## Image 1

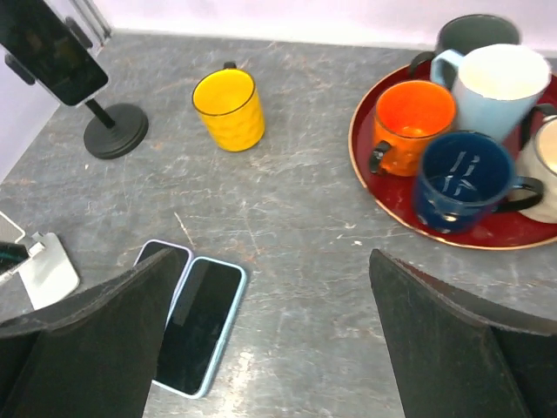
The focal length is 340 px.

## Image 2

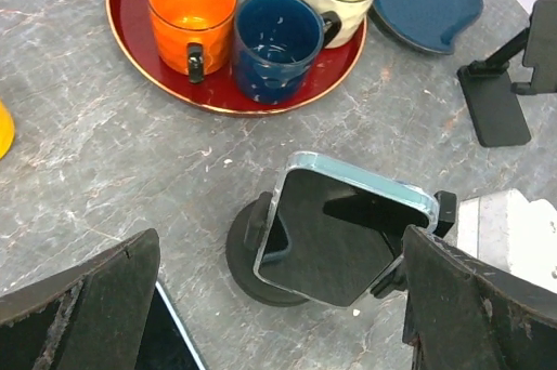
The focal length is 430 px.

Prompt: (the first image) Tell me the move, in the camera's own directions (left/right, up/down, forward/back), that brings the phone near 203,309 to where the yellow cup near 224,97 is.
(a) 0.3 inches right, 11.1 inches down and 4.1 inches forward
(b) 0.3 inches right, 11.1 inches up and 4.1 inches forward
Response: b

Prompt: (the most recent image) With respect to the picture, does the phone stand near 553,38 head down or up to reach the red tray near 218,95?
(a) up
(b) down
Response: b

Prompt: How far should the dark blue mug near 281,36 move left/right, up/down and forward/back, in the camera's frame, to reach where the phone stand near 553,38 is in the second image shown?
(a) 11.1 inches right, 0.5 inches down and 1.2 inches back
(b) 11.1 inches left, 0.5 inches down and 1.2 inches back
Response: a

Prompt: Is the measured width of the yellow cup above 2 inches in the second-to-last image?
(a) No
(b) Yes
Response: b

